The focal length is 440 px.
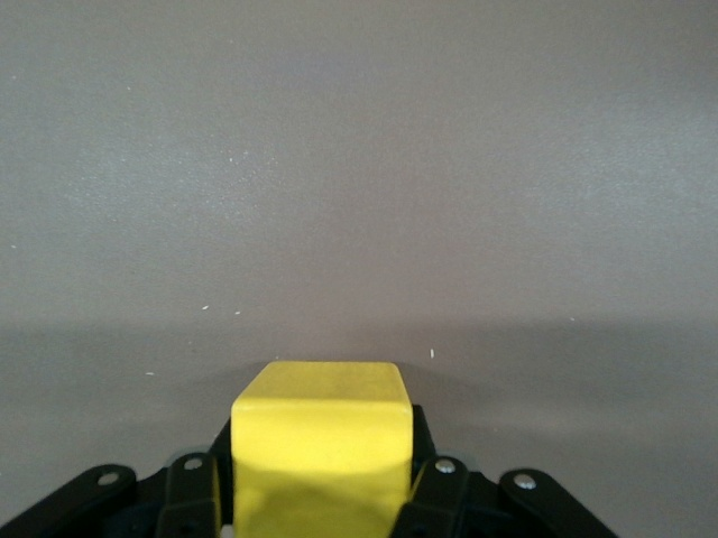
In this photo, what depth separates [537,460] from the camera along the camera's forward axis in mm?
167

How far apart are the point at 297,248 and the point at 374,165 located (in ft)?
0.142

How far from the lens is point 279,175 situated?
0.168 metres

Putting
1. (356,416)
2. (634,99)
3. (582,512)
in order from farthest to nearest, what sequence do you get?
(634,99) > (356,416) > (582,512)

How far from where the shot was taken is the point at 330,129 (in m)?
0.166

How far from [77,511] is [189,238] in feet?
0.326

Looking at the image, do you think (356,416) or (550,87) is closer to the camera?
(356,416)

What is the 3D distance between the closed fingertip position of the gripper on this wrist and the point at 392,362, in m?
0.033

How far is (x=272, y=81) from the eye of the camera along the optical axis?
0.547ft

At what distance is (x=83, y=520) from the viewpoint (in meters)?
0.095

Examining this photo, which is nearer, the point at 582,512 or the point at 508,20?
the point at 582,512

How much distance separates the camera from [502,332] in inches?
6.54

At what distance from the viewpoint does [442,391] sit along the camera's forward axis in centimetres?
16.8

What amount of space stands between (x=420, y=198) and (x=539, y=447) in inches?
4.20

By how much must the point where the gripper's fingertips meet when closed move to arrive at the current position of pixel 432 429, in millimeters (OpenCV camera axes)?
(38, 2, 5)

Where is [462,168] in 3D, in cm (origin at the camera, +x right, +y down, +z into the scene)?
(3.8, -3.9, 16.5)

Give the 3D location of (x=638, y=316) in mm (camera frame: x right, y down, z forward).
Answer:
(106, 17, 164)

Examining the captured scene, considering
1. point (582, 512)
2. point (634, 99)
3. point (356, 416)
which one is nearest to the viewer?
point (582, 512)

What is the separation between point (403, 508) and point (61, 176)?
0.574 ft

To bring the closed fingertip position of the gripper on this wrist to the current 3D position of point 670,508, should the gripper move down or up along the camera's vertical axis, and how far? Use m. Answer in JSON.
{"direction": "down", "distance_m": 0.032}

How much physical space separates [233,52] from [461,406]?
0.163m

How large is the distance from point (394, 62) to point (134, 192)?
0.372 feet

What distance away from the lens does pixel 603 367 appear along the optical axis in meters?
0.165

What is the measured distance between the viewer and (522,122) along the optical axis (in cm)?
16.3

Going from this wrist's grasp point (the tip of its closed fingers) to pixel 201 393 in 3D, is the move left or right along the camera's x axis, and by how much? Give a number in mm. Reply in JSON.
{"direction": "left", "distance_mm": 53}

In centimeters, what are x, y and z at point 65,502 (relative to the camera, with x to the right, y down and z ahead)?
(-6.9, 5.4, 10.0)

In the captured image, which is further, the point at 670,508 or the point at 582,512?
the point at 670,508
